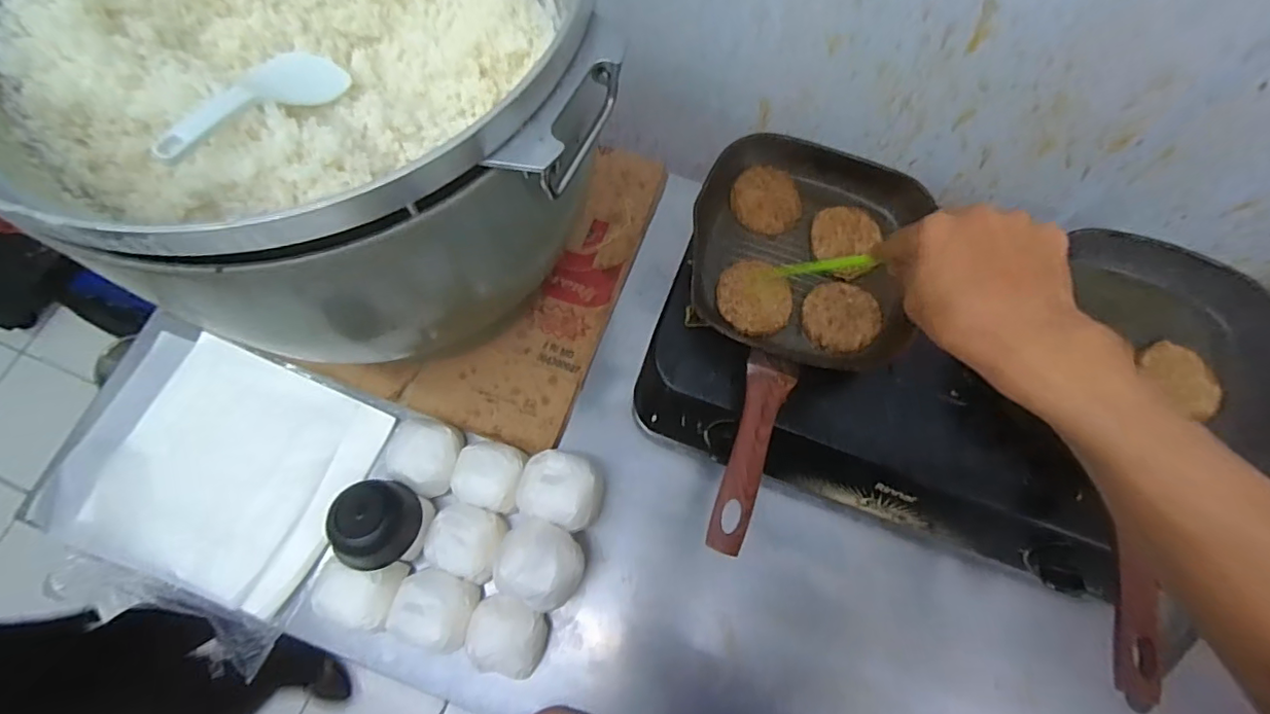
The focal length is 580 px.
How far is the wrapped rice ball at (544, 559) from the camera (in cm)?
57.6
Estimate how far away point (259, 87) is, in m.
0.46
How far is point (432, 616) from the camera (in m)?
0.57
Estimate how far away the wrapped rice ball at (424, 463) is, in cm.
65.2
